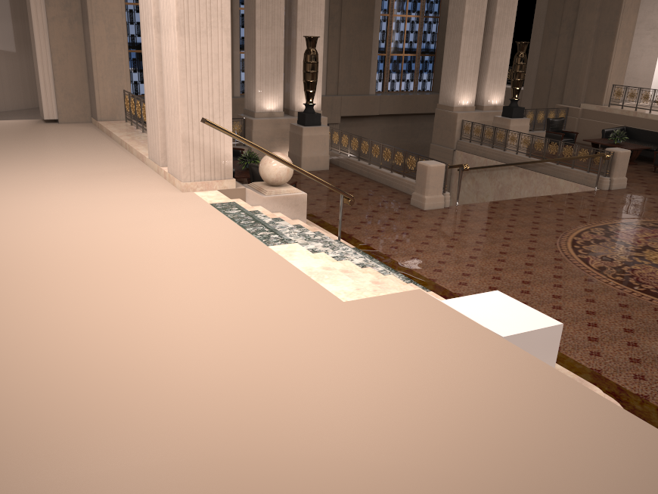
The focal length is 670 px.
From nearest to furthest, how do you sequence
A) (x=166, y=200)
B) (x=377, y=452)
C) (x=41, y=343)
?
(x=377, y=452)
(x=41, y=343)
(x=166, y=200)

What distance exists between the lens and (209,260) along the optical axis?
6.30 metres

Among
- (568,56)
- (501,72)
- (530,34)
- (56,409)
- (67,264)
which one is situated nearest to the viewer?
(56,409)

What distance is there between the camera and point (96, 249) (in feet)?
21.2

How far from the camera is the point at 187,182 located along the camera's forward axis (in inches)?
345

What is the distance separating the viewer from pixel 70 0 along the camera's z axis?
43.8ft

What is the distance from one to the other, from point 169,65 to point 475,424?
6508 millimetres

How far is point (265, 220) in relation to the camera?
8.18m

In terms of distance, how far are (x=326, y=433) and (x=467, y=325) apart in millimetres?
1891

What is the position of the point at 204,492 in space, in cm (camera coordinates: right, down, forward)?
(-60, 119, 312)

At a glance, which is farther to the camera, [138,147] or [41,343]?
[138,147]

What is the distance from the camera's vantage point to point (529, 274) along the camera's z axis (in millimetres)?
9208

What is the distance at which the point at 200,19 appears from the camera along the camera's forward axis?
326 inches

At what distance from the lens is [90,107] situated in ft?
46.1

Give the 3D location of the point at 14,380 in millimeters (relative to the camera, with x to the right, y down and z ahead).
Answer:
(-1957, 826, 4046)

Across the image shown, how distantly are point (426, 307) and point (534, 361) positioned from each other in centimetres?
108

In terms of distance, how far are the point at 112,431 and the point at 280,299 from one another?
215cm

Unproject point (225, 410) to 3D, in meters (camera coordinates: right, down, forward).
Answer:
(-0.61, 0.96, 3.83)

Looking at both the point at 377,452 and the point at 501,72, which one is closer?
the point at 377,452

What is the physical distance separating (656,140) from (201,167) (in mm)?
14091

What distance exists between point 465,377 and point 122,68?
11.3 meters

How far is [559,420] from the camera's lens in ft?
12.8

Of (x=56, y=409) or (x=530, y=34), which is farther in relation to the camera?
(x=530, y=34)
